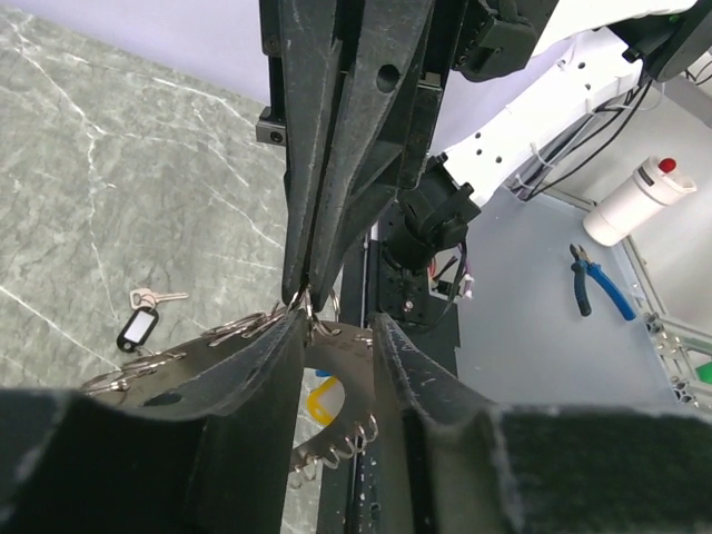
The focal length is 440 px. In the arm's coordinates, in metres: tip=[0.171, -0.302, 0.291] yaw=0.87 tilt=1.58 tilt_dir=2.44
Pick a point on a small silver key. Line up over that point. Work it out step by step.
Small silver key: at (141, 295)
Going straight down, the gripper lands at: (321, 347)
Offset right in the image ~ -0.116 m
Offset up in the image ~ 0.166 m
Image right, in the arm's axes = (cos(yaw), sin(yaw)) = (cos(0.87), sin(0.87)) = (0.645, 0.764)
Image up, in the arm's axes = (-sin(yaw), cos(yaw)) = (-0.764, 0.645)
Move = offset right * image right + offset up * image up = -0.116 * (0.645, 0.764) + 0.166 * (-0.764, 0.645) = (-0.202, 0.018) m
Goal = tip + move = (0.171, -0.302) + (-0.202, 0.018) = (-0.031, -0.284) m
Length of the move = sqrt((-0.202)**2 + 0.018**2) = 0.203 m
Lined up before moving (within 0.02 m)? 0.203 >= 0.02, so no
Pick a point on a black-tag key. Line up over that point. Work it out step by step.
Black-tag key: at (137, 330)
Going straight down, the gripper lands at: (321, 347)
Offset right in the image ~ -0.109 m
Offset up in the image ~ 0.128 m
Image right, in the arm's axes = (cos(yaw), sin(yaw)) = (cos(0.87), sin(0.87)) = (0.645, 0.764)
Image up, in the arm's axes = (-sin(yaw), cos(yaw)) = (-0.764, 0.645)
Move = offset right * image right + offset up * image up = -0.109 * (0.645, 0.764) + 0.128 * (-0.764, 0.645) = (-0.168, -0.001) m
Goal = tip + move = (0.171, -0.302) + (-0.168, -0.001) = (0.003, -0.303) m
Length of the move = sqrt((-0.168)**2 + (-0.001)**2) = 0.168 m
Lined up before moving (within 0.02 m)? 0.168 >= 0.02, so no
